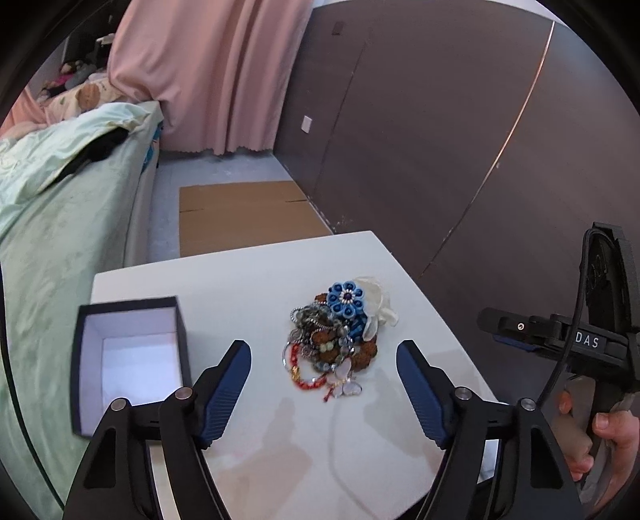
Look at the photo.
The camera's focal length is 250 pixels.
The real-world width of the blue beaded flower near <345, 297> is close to 38 mm.
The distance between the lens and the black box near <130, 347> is 182 mm.
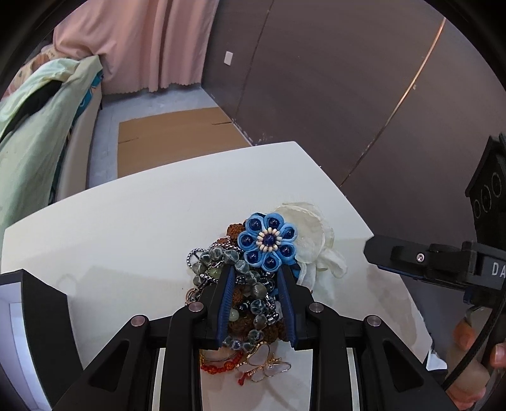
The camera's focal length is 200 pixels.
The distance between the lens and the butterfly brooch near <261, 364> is 102 mm.
